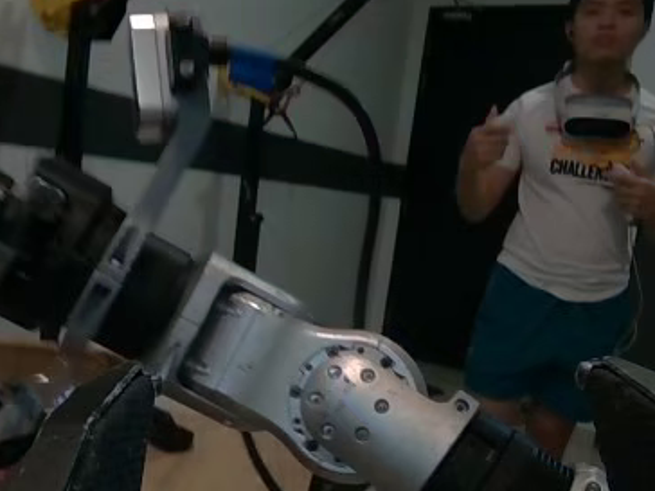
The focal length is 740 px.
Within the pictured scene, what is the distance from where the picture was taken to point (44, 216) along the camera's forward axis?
25.2 centimetres

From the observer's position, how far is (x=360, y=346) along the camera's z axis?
27.9cm

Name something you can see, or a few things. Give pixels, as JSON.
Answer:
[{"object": "person", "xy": [591, 182]}]

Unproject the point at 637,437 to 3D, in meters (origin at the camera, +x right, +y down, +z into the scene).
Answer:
(0.039, 0.024, 0.093)

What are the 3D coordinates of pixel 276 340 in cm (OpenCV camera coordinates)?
(-2.0, 3.6, 27.7)

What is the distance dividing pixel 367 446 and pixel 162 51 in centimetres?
15.2

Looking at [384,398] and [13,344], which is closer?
[384,398]

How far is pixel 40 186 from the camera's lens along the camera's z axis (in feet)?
0.830

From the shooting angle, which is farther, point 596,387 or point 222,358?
point 222,358

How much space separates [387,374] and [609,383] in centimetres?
17.6

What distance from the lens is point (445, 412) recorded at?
263mm

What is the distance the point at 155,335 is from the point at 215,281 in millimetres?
31

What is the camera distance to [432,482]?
0.251 metres

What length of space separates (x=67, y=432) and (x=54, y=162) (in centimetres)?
20.1

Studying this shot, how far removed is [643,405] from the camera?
0.302 ft

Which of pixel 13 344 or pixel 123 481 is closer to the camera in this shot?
pixel 123 481

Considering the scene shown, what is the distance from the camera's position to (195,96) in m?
0.242

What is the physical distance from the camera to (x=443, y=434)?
0.842 ft
